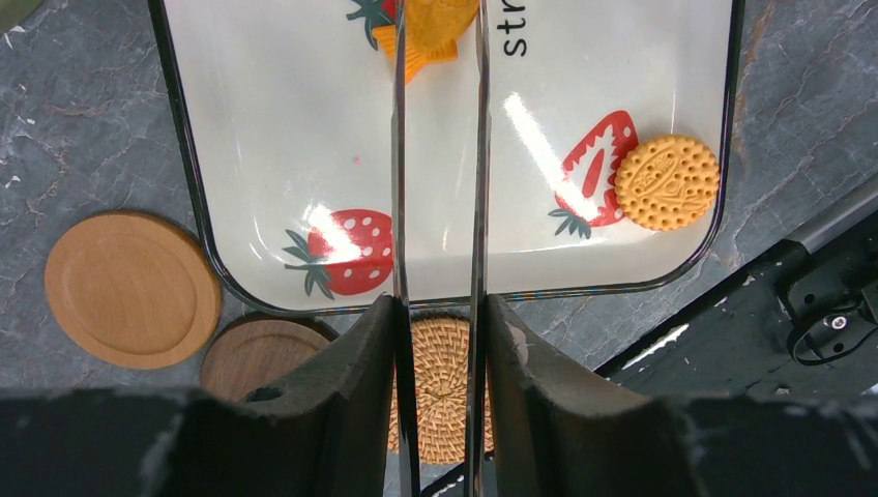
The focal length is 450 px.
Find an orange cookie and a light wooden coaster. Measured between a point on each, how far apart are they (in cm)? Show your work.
Orange cookie: pixel (669, 170), depth ≈ 21.8 cm
Light wooden coaster: pixel (133, 287), depth ≈ 23.8 cm
Difference across the image ≈ 28.4 cm
Depth difference = 23.8 − 21.8 = 2.0 cm
Total distance = √(difference across the image² + depth difference²) = √(28.4² + 2.0²) = 28.5 cm
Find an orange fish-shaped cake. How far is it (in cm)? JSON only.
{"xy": [440, 23], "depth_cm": 19.9}
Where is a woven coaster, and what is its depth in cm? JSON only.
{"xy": [440, 333], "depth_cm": 25.2}
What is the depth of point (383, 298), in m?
0.14
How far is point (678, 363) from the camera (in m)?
0.27
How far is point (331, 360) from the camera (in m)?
0.09
